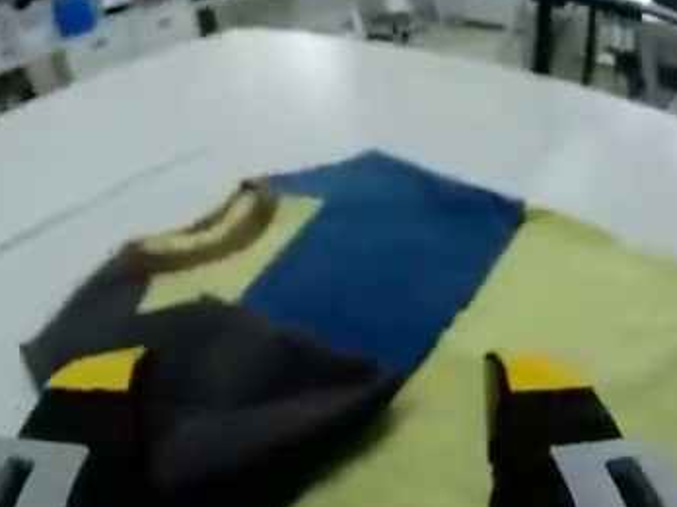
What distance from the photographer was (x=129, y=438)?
0.244ft

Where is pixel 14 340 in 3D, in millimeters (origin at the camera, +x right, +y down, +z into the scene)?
(-212, 70, 210)

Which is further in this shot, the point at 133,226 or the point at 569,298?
the point at 133,226

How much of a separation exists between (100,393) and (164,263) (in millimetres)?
187

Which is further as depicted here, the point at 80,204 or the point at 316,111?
the point at 316,111

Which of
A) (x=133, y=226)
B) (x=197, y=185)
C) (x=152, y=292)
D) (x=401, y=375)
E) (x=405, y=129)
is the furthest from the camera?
(x=405, y=129)

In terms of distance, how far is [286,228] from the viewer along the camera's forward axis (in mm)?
288

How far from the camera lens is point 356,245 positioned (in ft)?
0.876

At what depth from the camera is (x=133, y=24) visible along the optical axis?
69.61 inches

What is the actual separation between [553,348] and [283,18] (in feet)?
9.213

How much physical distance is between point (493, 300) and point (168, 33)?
7.779 ft

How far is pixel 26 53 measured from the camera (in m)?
1.496

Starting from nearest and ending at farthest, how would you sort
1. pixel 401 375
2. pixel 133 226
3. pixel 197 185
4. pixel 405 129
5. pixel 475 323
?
pixel 401 375 → pixel 475 323 → pixel 133 226 → pixel 197 185 → pixel 405 129

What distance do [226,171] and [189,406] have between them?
0.797 ft

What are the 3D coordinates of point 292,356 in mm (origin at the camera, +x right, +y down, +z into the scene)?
(-21, 50, 196)

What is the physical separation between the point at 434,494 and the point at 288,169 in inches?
11.29

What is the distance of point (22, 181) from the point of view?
1.257 ft

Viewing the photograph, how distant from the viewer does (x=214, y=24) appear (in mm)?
3168

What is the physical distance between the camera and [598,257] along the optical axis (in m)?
0.241

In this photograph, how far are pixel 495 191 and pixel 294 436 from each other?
0.746ft

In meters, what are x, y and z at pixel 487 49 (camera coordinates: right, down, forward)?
(1.390, -1.794, 3.247)

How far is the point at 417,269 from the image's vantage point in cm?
24.8

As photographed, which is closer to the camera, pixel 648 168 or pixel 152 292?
pixel 152 292
